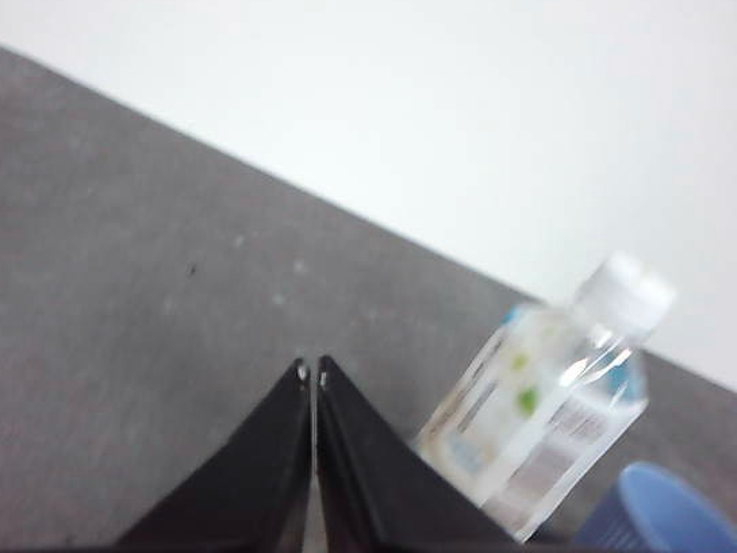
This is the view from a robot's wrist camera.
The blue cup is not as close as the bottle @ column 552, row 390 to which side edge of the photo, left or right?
left
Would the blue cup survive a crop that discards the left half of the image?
yes
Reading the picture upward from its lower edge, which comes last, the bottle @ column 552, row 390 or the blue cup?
the bottle
